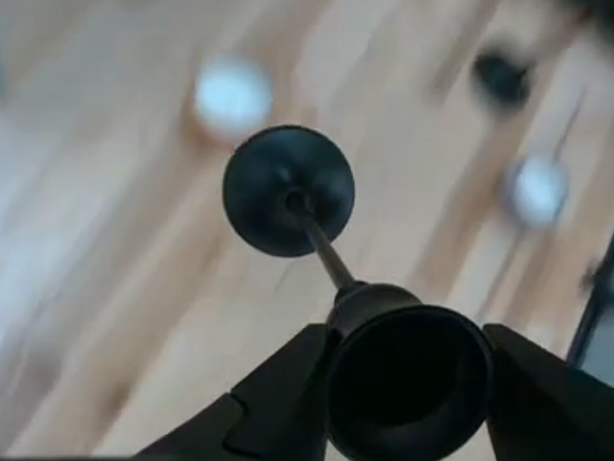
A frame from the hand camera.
Operator: Can you measure the point at column 250, row 25 to the carried candlestick at column 396, row 380?
[1] 10 inches
[2] 16 inches
Robot: 2
Operator: How far does the point at column 20, row 283 lie from the point of view of this shot?
[1] 30 inches
[2] 14 inches
Robot: 2
Operator: Estimate depth: the carried candlestick at column 396, row 380.
[1] 8 inches
[2] 2 inches
[3] 4 inches
[4] 1 inch
Robot: 3
Operator: How far is the point at column 178, row 257 from where the picture was taken?
[1] 16 inches
[2] 10 inches
Robot: 1
